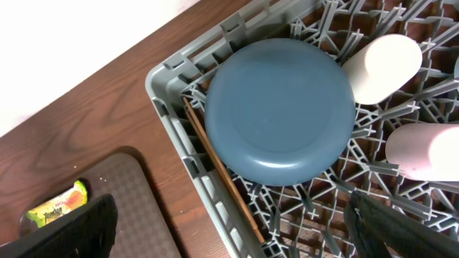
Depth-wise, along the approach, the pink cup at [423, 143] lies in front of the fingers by 15.0 cm.
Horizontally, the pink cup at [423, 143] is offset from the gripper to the right.
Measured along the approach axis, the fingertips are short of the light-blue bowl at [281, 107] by 18.5 cm.
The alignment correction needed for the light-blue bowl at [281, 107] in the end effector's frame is 6.2 cm right and 2.0 cm down.
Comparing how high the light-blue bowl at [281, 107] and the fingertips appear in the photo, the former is higher.
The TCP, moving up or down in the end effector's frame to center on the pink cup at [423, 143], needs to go 4.8 cm down.
